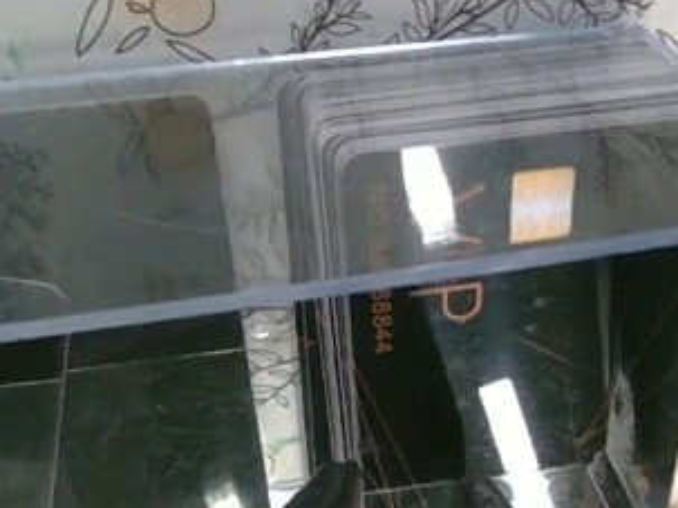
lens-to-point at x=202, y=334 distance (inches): 7
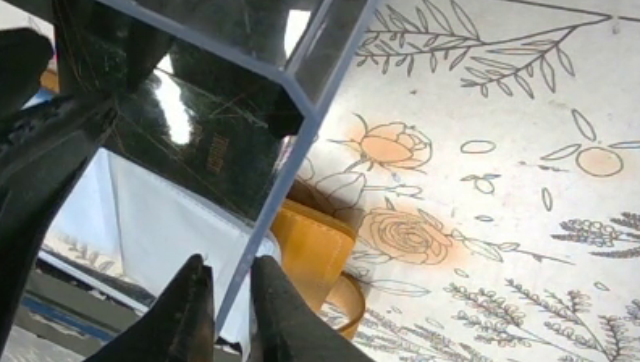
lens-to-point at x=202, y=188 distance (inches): 6
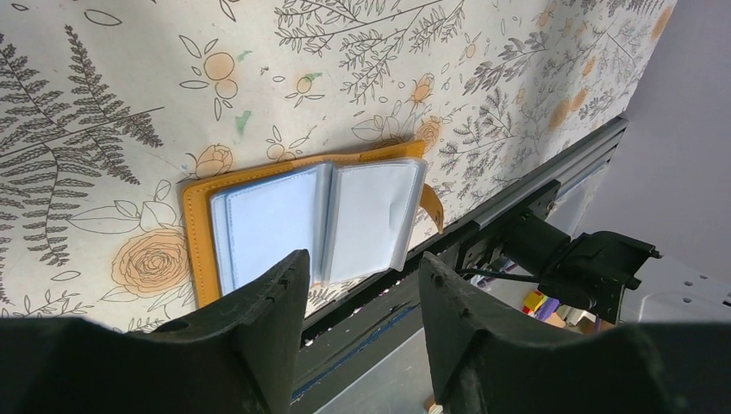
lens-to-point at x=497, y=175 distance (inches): 15
